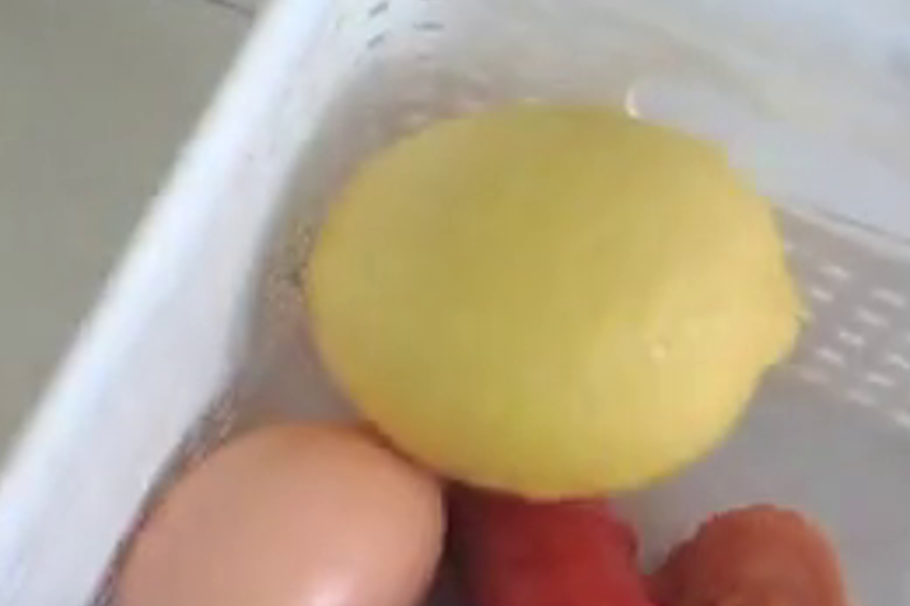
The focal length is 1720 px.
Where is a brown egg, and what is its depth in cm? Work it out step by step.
Position in the image: (288, 555)
Endpoints: (123, 565), (444, 533)
Span in pixels = sqrt((444 - 123)**2 + (565 - 533)**2) = 323 px
Physical span ~ 4.7 cm
Distance = focal length * physical span / span in pixels = 1720 * 4.7 / 323 = 25.0 cm
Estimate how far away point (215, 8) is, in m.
0.313
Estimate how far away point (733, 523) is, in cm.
26.8
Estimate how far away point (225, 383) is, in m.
0.268
